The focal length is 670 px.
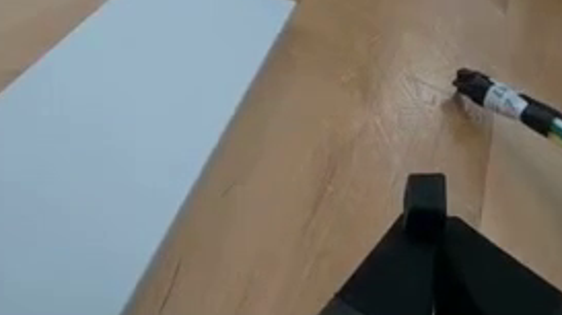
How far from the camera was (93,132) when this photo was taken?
17.1 cm

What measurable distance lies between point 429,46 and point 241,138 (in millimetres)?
114

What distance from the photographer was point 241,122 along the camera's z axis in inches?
7.82

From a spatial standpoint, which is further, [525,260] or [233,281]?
[525,260]

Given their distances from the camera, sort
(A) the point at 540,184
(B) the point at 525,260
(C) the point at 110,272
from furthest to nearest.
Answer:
(A) the point at 540,184 → (B) the point at 525,260 → (C) the point at 110,272

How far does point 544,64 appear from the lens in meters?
0.293

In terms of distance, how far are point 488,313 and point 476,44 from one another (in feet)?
0.772

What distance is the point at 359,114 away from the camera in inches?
8.62

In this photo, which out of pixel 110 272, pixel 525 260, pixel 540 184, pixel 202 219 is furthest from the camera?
pixel 540 184

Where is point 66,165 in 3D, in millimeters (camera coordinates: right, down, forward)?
(-48, 2, 161)

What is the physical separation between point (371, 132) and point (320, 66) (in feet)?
0.117

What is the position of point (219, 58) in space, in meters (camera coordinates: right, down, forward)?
(-0.018, -0.031, 0.210)

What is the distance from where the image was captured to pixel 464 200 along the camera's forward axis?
0.200 meters

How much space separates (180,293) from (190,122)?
0.053m

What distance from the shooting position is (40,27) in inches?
8.05

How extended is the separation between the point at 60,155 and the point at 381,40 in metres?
0.143

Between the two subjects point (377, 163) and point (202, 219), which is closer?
point (202, 219)

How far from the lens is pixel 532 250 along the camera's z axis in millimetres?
191

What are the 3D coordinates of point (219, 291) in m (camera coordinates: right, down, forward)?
(-0.013, 0.029, 0.152)

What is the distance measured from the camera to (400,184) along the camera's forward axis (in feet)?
0.649

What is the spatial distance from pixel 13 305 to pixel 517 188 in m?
0.152

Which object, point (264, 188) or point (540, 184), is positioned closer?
point (264, 188)

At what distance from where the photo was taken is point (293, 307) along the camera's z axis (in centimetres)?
15.3
